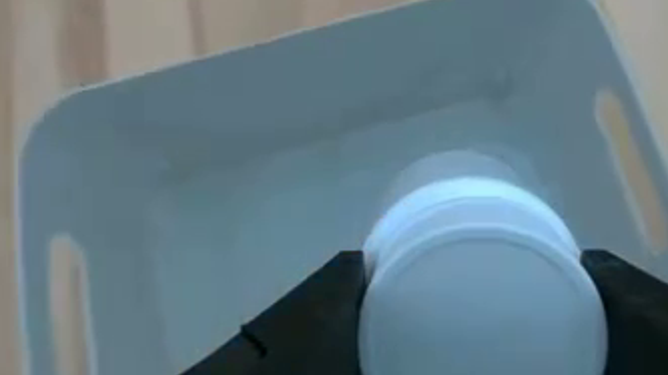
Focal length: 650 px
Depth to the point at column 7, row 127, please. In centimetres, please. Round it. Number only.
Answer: 32
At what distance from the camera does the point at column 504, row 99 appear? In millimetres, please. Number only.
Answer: 280
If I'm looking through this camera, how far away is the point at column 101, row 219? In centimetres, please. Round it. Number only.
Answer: 25
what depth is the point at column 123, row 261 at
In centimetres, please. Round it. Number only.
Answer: 26
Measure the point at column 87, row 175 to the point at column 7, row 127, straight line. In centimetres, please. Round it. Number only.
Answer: 10
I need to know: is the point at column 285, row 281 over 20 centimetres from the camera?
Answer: Yes.
